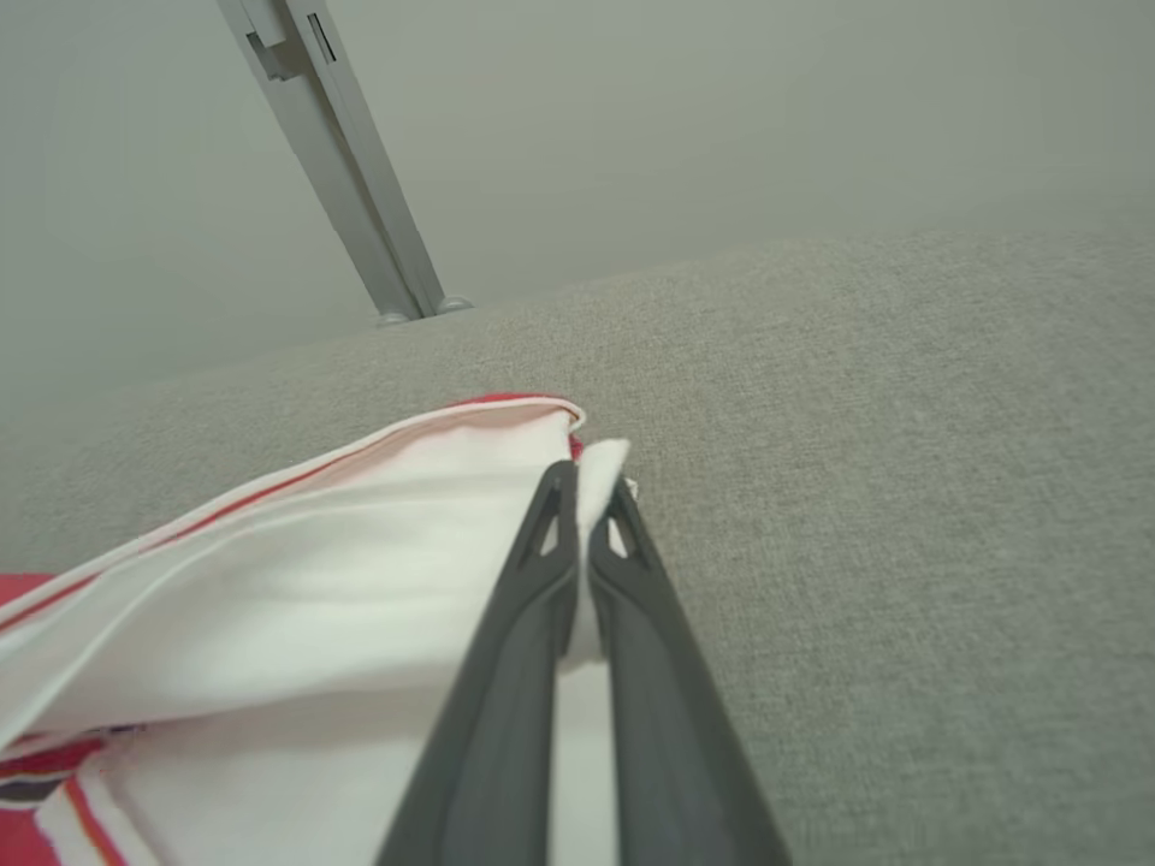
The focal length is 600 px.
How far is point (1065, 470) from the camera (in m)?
0.150
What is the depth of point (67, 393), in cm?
69.0
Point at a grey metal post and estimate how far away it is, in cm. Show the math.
Location: (333, 158)
Endpoints: (305, 171), (379, 135)
Size in pixels = √((379 − 305)² + (171 − 135)²) = 82 px
True size ≈ 7.7 cm
Depth = focal length × true size / size in pixels = 600 × 7.7 / 82 = 56.3 cm
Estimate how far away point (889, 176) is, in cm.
53.7
